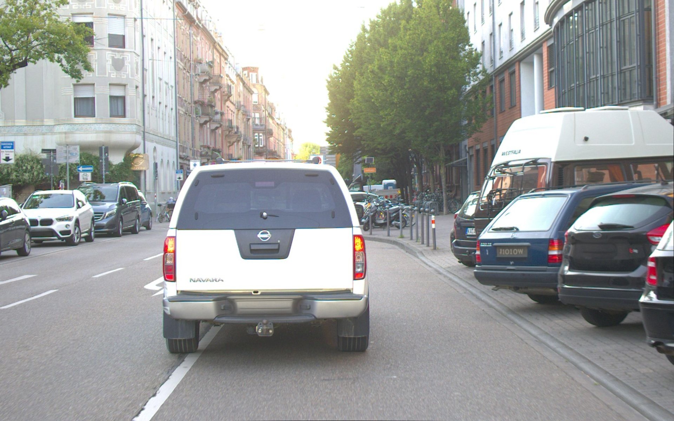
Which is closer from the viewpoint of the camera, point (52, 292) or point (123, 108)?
point (52, 292)

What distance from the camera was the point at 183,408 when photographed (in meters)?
8.40

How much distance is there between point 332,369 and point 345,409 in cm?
190

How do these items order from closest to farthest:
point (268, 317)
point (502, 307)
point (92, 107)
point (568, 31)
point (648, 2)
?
point (268, 317) < point (502, 307) < point (648, 2) < point (568, 31) < point (92, 107)

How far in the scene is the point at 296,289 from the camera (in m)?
9.84

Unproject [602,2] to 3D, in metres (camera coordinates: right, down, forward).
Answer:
(8.05, -6.09, 36.12)

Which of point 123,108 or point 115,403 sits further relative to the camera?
point 123,108

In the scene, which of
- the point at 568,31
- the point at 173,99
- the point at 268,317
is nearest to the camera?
the point at 268,317

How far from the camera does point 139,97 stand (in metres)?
63.9

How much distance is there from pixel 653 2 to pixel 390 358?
23920 millimetres

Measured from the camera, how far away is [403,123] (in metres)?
57.9

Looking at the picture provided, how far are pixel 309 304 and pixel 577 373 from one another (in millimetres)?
2323

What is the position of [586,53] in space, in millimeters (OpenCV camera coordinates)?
(7893, -4769, 37764)

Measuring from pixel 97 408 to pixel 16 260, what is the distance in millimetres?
18669

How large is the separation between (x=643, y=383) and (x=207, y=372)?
3.53 meters

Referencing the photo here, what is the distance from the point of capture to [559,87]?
1920 inches

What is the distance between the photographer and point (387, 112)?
6467 centimetres

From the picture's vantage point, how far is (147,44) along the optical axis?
65676 mm

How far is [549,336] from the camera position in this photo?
12.2 metres

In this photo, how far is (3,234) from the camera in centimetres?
2614

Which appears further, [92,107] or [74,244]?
[92,107]

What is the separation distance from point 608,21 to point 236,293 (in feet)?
90.8

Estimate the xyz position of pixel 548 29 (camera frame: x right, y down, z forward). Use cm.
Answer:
(904, -741, 5083)
